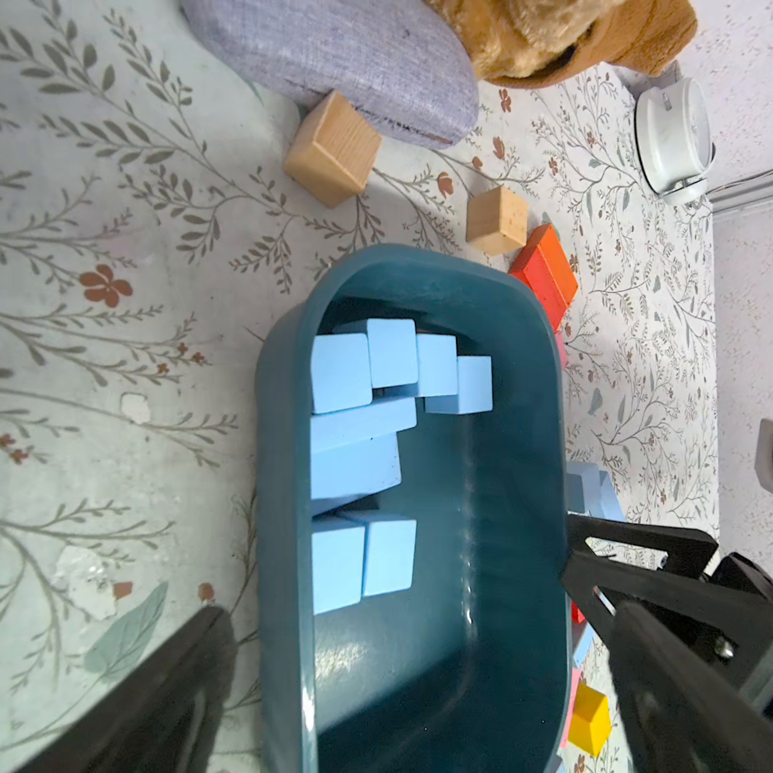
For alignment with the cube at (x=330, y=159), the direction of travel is left.
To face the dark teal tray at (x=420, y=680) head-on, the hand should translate 0 in to the left and 6 in down.
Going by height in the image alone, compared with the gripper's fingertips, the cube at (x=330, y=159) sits higher.
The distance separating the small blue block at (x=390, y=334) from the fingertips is 5 in.
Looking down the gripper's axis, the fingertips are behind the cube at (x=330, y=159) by 6 in.
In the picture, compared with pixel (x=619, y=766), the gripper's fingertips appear higher.
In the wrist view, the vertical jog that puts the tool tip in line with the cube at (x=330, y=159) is 3 in up.
